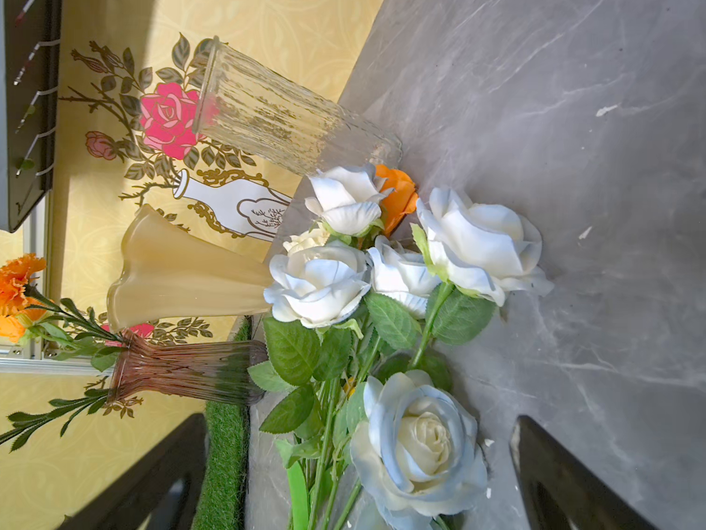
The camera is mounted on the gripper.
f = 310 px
the cream ruffled vase at pixel <177, 280> L/R of the fingertips: left
gripper approach offset of the cream ruffled vase at pixel <177, 280> (cm): 25
